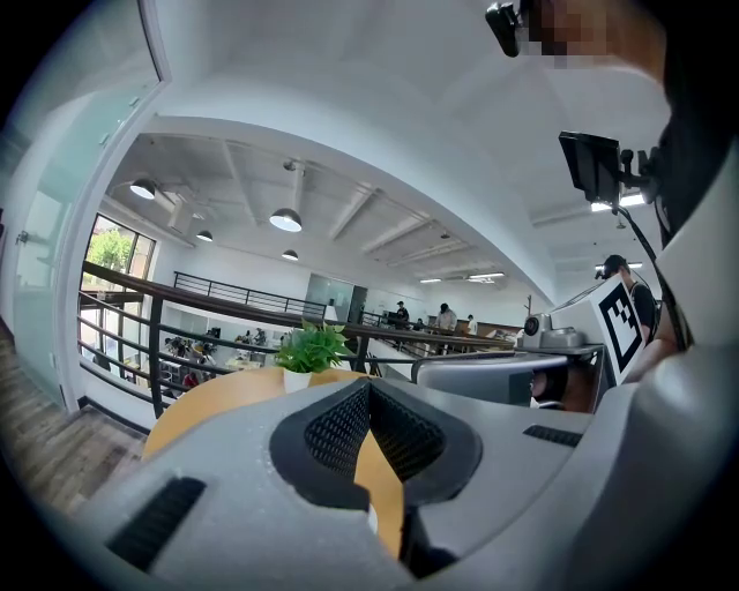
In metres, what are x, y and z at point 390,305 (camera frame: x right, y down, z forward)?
(0.810, 0.454, 6.558)

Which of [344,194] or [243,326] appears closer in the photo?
[344,194]

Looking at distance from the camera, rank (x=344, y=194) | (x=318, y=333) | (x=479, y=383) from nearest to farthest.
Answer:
1. (x=479, y=383)
2. (x=318, y=333)
3. (x=344, y=194)

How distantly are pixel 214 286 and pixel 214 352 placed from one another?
7.601 ft

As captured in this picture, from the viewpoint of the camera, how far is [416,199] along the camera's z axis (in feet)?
4.796

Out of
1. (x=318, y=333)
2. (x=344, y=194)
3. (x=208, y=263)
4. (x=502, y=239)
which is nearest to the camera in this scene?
(x=318, y=333)

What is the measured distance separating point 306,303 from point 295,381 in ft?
19.566

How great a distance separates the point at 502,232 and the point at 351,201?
3.526 meters

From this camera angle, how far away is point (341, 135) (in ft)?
3.486

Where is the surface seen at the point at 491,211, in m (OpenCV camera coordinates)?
(1.659, -1.114, 1.972)

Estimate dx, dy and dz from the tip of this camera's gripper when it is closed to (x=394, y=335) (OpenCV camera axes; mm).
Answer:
(180, 265, 1180)

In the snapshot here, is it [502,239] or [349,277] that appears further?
[349,277]

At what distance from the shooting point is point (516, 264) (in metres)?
2.256

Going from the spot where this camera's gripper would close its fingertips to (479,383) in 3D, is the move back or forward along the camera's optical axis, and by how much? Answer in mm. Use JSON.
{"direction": "back", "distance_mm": 26}

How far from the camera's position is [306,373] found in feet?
1.826

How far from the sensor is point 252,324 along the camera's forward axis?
5.320 m

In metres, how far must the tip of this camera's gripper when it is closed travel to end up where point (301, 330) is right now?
0.536

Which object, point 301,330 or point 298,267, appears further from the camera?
point 298,267

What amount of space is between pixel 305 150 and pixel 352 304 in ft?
18.401

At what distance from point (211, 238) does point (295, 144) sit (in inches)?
210.84

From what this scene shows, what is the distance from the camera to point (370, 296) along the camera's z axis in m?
6.409

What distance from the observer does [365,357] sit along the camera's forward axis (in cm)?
116.8

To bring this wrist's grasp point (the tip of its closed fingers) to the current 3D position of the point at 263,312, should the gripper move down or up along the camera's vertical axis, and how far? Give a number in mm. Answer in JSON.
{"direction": "down", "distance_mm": 55}

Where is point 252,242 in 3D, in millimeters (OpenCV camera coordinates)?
(-4234, -1827, 5506)

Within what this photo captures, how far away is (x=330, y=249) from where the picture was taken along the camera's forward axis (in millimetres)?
6607

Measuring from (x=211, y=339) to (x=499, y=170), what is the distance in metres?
3.797

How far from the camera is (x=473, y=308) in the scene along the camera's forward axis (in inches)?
234.96
